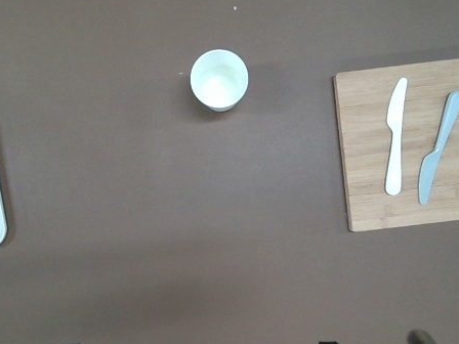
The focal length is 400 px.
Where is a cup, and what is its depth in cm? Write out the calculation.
Location: (218, 74)
Edges: (199, 99), (239, 59)
Span in pixels = √((239 - 199)² + (99 - 59)²) = 57 px
Actual span ≈ 8.3 cm
Distance = focal length × actual span / span in pixels = 400 × 8.3 / 57 = 58.2 cm
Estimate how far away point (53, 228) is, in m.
0.614
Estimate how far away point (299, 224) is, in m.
0.609
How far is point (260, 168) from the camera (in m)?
0.607
